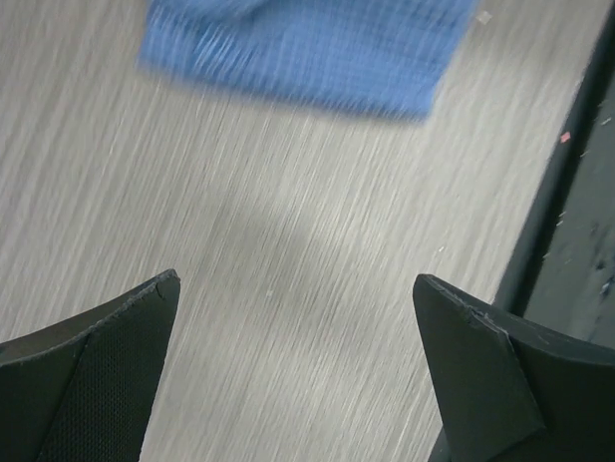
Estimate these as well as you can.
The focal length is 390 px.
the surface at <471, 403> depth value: 10.2 centimetres
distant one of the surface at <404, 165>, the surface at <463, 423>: The surface at <404, 165>
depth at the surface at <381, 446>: 32.0 centimetres
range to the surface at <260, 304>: 31.3 centimetres
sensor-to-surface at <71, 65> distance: 30.3 centimetres
